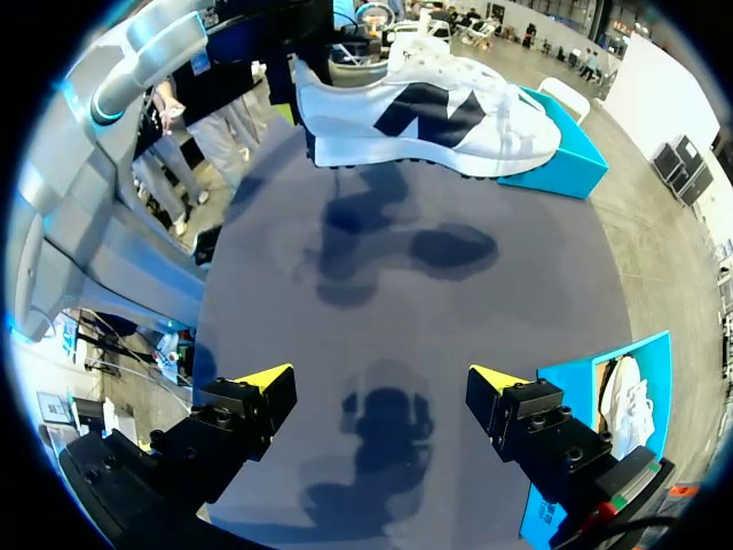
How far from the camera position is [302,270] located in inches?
16.45

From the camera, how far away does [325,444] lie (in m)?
0.309

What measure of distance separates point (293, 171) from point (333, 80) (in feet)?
1.304

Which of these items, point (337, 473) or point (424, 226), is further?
point (424, 226)

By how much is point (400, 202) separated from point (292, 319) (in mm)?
302

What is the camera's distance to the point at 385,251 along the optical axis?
0.426 meters

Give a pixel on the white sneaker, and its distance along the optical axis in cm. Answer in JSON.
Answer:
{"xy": [424, 109], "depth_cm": 16.7}

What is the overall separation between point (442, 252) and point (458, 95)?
0.290 metres

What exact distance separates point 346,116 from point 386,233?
0.271 m

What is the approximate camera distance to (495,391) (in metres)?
0.082

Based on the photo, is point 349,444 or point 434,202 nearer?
point 349,444

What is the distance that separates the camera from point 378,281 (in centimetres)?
40.6

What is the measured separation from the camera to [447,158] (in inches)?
8.07

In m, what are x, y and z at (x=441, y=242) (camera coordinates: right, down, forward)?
(0.108, -0.072, 0.430)

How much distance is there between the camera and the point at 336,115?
179 millimetres

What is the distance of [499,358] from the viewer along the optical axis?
1.145 ft

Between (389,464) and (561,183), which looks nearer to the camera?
(389,464)

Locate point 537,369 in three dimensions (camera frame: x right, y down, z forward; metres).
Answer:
(0.267, 0.151, 0.333)
